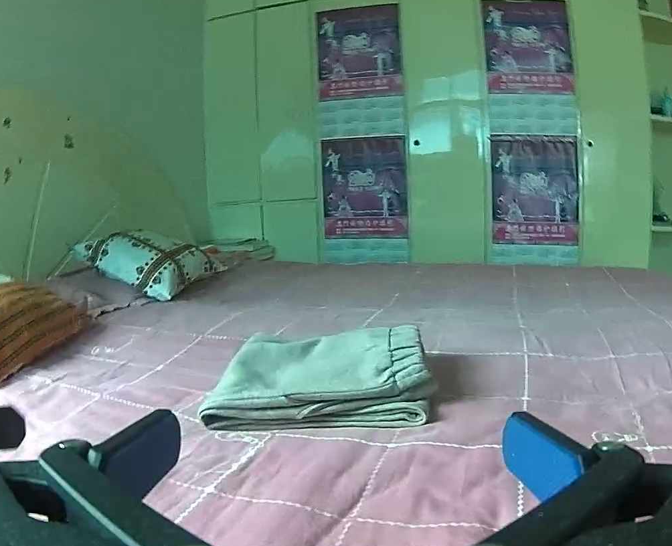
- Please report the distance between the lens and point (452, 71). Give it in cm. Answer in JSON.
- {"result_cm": 200.6}
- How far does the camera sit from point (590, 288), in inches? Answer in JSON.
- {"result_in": 46.0}
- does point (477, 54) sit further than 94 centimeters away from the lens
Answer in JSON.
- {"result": true}
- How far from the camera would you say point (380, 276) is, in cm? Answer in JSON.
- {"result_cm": 147.1}
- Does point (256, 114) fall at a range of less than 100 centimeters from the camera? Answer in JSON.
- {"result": false}
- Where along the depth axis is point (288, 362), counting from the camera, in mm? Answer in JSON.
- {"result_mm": 753}
